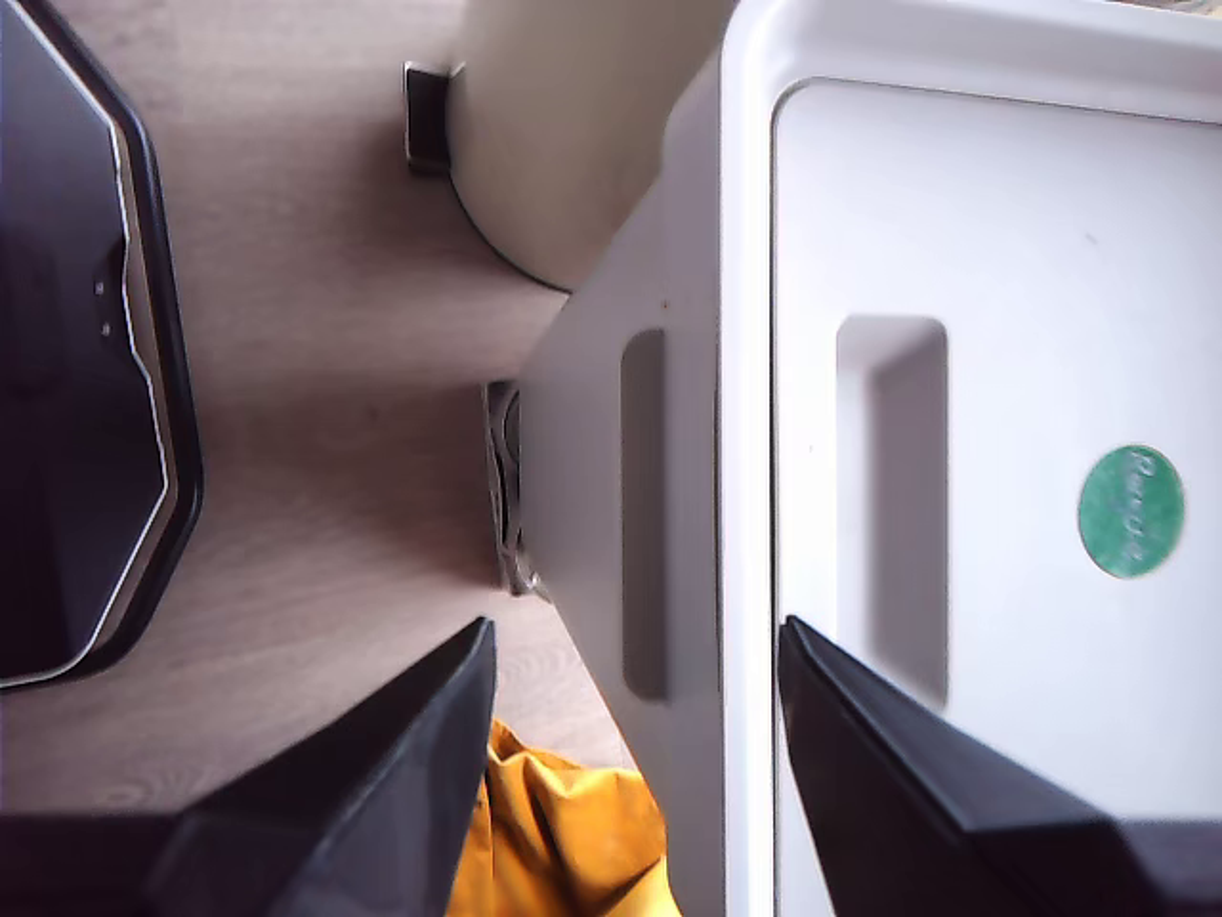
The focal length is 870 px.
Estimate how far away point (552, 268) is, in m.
0.712
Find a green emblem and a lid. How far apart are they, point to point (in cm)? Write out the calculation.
Green emblem: pixel (1131, 509), depth ≈ 23.8 cm
Lid: pixel (993, 344), depth ≈ 22.5 cm
Offset in the image plane ≈ 6.1 cm
Depth offset = 23.8 - 22.5 = 1.3 cm
Distance = sqrt(offset in the image plane^2 + depth offset^2) = sqrt(6.1^2 + 1.3^2) = 6.2 cm
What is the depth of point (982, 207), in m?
0.222
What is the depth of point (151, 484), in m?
0.706
